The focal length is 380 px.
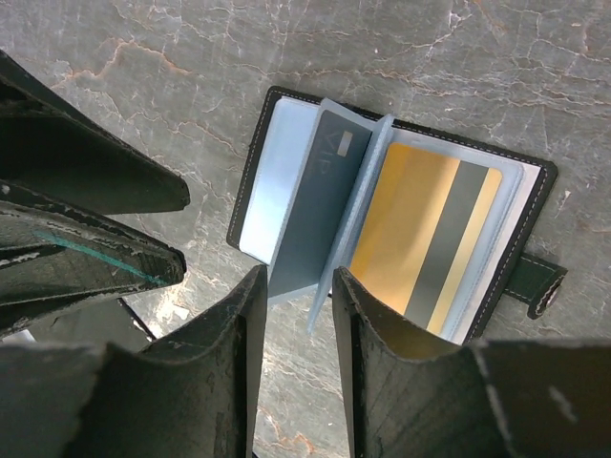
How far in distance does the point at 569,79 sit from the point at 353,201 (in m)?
0.106

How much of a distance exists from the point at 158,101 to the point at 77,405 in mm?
278

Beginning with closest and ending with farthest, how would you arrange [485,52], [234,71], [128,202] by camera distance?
1. [128,202]
2. [485,52]
3. [234,71]

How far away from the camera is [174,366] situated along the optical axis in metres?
0.042

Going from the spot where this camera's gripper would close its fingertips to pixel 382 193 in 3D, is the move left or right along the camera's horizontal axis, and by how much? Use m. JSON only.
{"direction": "right", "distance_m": 0.042}

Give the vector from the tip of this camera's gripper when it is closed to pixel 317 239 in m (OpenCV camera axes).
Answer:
(0.009, -0.013, 0.032)

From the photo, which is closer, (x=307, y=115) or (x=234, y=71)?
(x=307, y=115)

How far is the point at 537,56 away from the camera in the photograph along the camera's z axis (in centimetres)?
16.4

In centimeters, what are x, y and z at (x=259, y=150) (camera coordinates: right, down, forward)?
(-2.7, -4.9, 22.7)

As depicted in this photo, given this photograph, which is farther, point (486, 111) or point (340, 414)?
point (340, 414)

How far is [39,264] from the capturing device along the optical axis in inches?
4.28

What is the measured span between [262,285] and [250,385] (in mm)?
41

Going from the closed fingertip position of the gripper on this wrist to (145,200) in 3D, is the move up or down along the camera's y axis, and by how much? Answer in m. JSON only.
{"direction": "up", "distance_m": 0.030}

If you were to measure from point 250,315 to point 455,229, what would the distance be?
12.1 centimetres

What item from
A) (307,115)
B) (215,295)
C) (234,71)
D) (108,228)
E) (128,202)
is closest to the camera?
(108,228)

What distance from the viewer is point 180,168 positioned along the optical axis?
0.266 meters

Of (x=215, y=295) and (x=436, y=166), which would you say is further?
(x=215, y=295)

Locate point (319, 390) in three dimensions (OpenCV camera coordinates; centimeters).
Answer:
(0.9, 9.8, 22.7)

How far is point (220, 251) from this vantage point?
255 millimetres

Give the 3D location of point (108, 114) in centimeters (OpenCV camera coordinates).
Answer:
(-15.7, -9.3, 29.9)

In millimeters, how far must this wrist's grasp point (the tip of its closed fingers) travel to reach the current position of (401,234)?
67

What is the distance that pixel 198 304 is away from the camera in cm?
26.8

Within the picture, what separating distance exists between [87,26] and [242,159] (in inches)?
7.62

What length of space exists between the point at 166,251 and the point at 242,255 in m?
0.128

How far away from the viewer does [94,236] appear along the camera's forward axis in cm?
10.6

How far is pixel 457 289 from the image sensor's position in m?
0.180

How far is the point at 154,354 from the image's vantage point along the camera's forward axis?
0.068 metres
